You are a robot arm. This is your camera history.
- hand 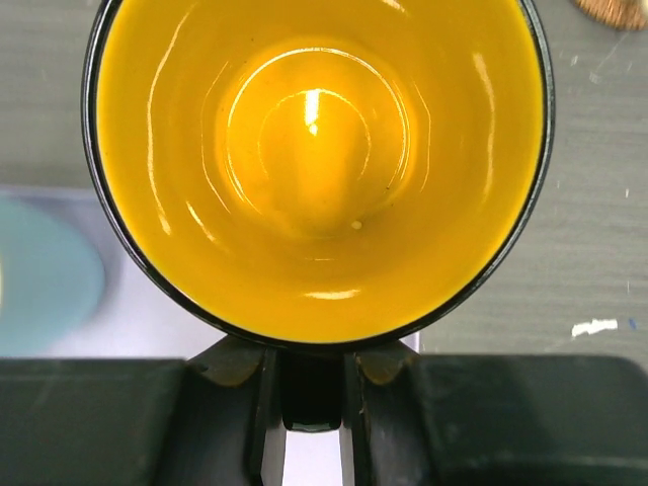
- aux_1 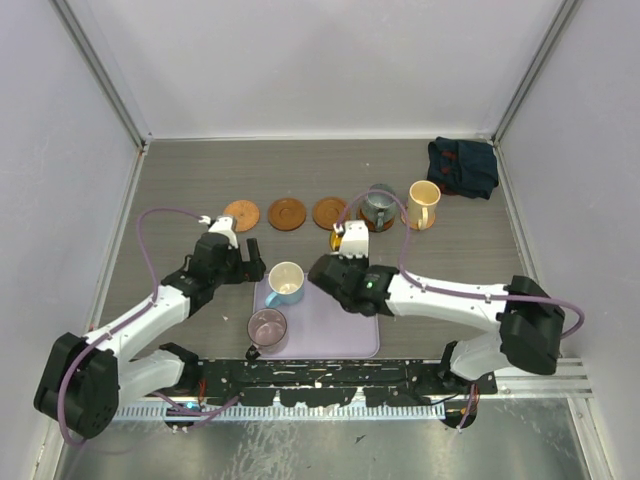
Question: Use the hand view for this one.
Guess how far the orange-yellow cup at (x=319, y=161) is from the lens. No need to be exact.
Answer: It's roughly 128 mm from the lens.

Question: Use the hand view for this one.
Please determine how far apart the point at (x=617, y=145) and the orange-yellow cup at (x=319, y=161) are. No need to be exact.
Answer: About 245 mm.

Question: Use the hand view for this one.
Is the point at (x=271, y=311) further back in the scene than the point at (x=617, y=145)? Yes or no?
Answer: no

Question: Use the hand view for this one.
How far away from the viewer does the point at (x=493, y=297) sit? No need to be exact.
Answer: Maybe 253 mm.

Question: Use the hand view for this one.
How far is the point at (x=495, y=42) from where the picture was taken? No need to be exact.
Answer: 88 mm, roughly.

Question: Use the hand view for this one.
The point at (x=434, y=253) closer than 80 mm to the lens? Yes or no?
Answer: no

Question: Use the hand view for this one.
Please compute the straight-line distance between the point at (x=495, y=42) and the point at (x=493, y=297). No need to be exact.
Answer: It's about 196 mm.

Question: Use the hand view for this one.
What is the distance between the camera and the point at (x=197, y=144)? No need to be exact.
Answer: Close to 116 mm.

